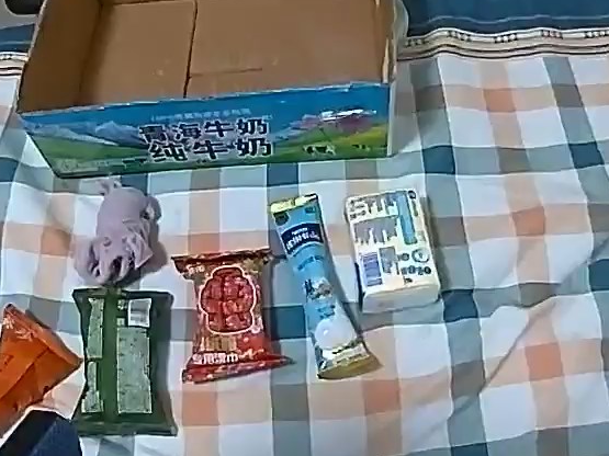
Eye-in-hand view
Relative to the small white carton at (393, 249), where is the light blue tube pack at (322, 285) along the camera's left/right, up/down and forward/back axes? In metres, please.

left: 0.057m; down: 0.029m; forward: 0.007m

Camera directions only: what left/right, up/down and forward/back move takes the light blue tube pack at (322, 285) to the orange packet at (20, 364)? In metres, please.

left: 0.239m; down: 0.062m; back: 0.060m

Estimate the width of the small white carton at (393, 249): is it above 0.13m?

no

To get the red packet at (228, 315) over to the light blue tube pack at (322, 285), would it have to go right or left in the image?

right

